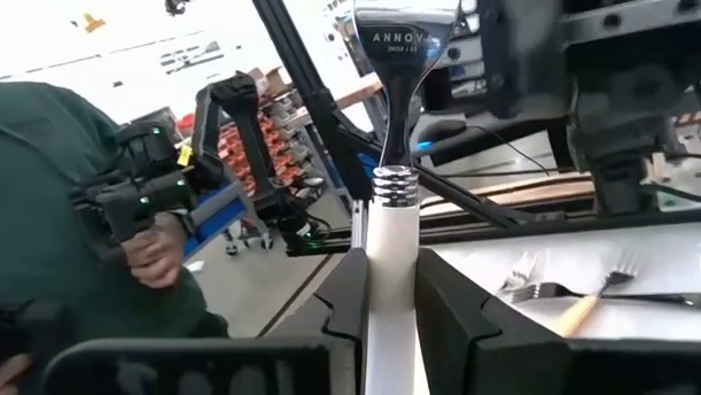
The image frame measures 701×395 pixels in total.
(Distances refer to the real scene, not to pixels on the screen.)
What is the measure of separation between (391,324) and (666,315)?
1.200ft

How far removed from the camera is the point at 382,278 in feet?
0.32

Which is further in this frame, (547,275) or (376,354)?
(547,275)

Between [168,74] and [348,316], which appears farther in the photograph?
[168,74]

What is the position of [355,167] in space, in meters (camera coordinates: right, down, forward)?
(0.008, -0.051, 0.624)

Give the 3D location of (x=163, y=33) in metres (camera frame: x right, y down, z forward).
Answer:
(-1.855, -1.620, 3.670)

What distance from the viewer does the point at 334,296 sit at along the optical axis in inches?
2.88

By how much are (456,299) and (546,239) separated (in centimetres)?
48.7

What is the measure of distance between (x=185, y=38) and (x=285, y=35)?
387.6cm

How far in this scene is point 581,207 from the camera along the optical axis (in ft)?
1.62

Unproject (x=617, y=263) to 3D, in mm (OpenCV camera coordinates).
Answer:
(295, 73, 401)

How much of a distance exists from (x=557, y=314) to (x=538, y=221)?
161 millimetres

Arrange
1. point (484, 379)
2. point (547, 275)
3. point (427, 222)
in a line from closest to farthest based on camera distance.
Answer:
point (484, 379) < point (547, 275) < point (427, 222)

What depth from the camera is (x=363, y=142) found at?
23.04 inches

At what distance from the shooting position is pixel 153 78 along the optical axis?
3.60 m

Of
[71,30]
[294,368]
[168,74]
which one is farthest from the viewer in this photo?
[168,74]

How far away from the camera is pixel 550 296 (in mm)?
398

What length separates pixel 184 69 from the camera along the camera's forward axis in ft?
12.43

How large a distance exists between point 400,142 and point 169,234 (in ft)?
1.34

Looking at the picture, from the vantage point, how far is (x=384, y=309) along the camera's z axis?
9.6 centimetres

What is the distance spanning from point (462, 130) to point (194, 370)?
92.2 cm

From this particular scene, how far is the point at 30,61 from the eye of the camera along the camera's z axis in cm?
300.1

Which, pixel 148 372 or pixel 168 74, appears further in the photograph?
pixel 168 74
